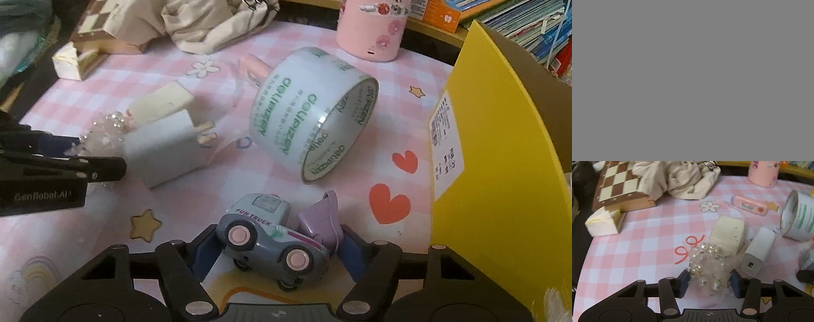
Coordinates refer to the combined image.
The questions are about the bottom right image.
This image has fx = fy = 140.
The breadth of the pink tube at (x=750, y=205) is about 2.6 centimeters.
The 3D distance between the pink tube at (x=750, y=205) and the tissue pack at (x=603, y=223) comes to 28.4 centimeters.
Between the white charger at (x=757, y=252) and the cream cloth at (x=667, y=167), the nearer to the camera turns out to be the white charger.
